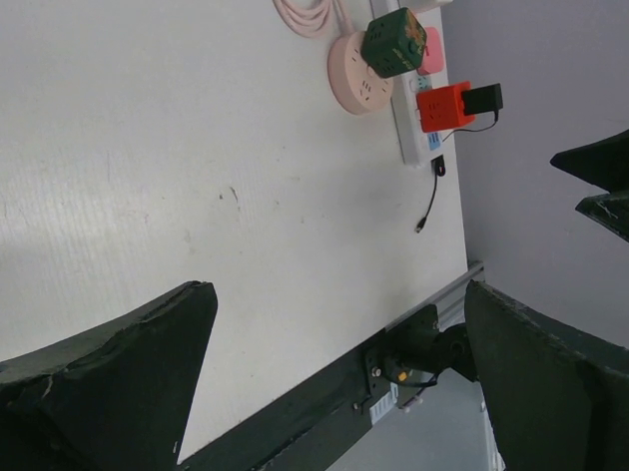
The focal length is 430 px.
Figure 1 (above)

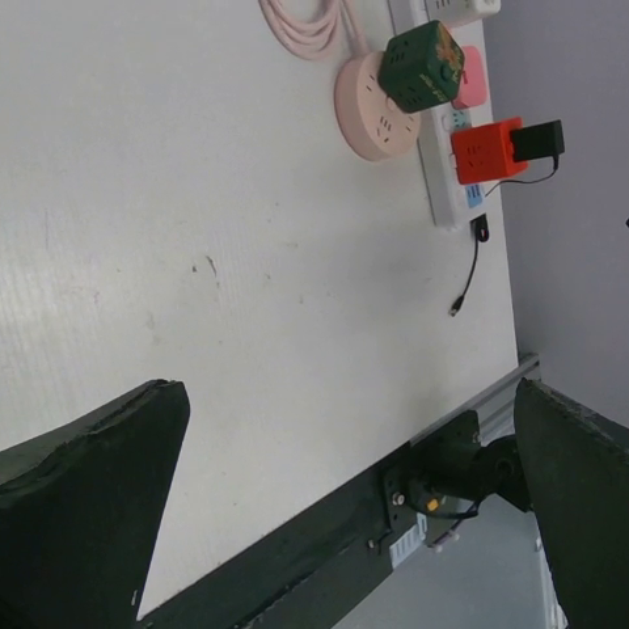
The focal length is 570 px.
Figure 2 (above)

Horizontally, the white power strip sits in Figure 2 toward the right.
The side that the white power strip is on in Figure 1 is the right.
